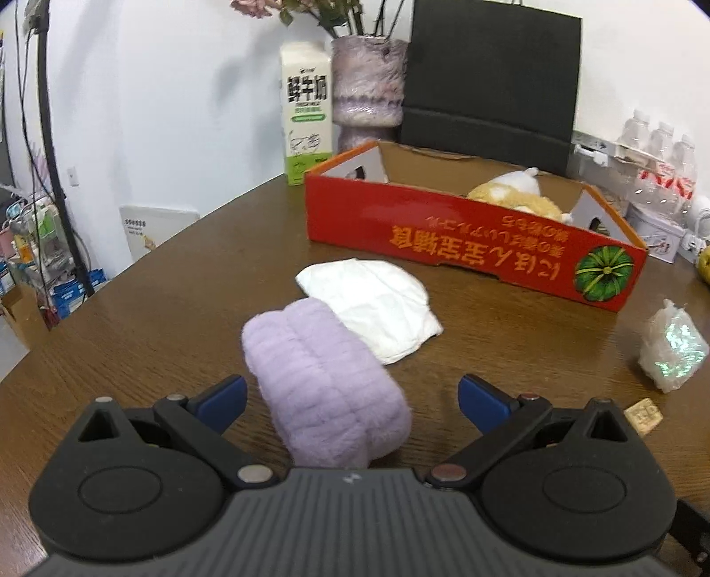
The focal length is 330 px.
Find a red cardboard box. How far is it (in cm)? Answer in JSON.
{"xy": [471, 240], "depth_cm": 26.5}
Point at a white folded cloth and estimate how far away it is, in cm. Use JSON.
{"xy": [377, 306], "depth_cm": 22.8}
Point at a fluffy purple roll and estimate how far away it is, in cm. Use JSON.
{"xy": [324, 386], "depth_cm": 12.9}
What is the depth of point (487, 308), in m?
0.247
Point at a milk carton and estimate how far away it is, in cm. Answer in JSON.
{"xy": [306, 111], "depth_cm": 43.2}
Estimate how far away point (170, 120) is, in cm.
68.5
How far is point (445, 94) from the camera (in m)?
0.399
